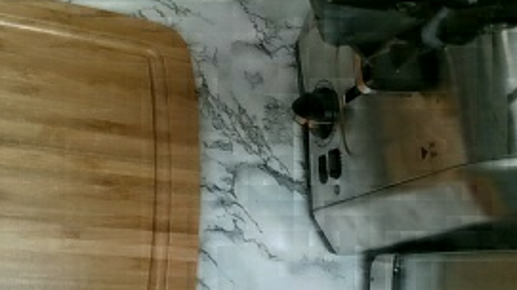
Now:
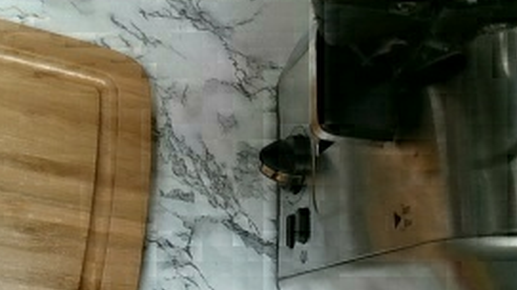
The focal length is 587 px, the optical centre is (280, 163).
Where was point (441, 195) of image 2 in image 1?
[459, 131]
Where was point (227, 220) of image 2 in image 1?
[262, 164]
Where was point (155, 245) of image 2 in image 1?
[205, 189]
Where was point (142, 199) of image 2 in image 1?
[194, 151]
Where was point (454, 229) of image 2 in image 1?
[470, 157]
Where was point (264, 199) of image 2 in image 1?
[291, 144]
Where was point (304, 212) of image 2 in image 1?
[334, 153]
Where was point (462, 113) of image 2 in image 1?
[473, 67]
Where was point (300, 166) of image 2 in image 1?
[329, 115]
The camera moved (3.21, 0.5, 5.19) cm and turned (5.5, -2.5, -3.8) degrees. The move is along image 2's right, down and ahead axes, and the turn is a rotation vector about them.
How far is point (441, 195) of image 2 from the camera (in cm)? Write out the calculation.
Same point in image 1: (459, 131)
Lens distortion: small
Corrected for the turn = (459, 131) rotated by (-5.5, 2.5, 3.8) degrees = (487, 200)
Parallax in x = 487 - 441 = 46 px
Pixels from centre = 487 - 280 = 207 px
Depth = (focal length * move right - pixels from centre * move ahead) / parallax = (587 * 3.21 - 207 * 5.19) / 46 = (1884.27 - 1074.33) / 46 = 809.94 / 46 = 17.6 cm
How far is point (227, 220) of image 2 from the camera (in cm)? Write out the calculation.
Same point in image 1: (262, 164)
Lens distortion: small
Corrected for the turn = (262, 164) rotated by (-5.5, 2.5, 3.8) degrees = (286, 220)
Parallax in x = 286 - 227 = 59 px
Pixels from centre = 286 - 280 = 6 px
Depth = (focal length * move right - pixels from centre * move ahead) / parallax = (587 * 3.21 - 6 * 5.19) / 59 = (1884.27 - 31.14) / 59 = 1853.13 / 59 = 31.4 cm
